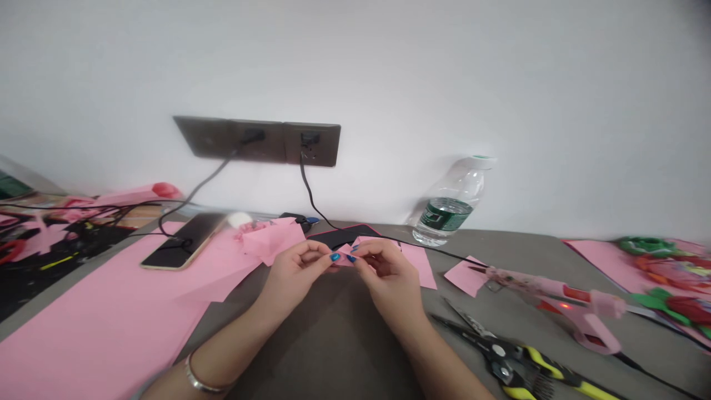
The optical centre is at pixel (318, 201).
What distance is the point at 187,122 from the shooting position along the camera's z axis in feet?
0.869

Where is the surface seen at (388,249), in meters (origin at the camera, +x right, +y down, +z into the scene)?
(0.086, 0.078, 0.212)

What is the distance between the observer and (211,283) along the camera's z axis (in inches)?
10.21

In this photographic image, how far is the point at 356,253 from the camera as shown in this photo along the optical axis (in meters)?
0.227

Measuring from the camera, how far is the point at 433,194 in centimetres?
30.5

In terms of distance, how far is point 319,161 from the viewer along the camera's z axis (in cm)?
28.7

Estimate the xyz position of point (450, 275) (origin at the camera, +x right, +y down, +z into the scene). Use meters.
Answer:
(0.204, 0.153, 0.268)

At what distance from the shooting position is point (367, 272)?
21.1 centimetres

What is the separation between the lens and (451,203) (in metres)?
0.301

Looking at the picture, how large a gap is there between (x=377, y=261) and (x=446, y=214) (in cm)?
15.4

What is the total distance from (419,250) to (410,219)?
0.095m

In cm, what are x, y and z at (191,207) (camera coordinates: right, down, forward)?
(-30.5, 2.2, 41.9)

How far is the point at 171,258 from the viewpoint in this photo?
34.6 centimetres

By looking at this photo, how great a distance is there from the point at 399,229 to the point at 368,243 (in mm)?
198

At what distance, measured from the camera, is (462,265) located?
294mm

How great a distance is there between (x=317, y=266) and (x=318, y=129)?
244 millimetres
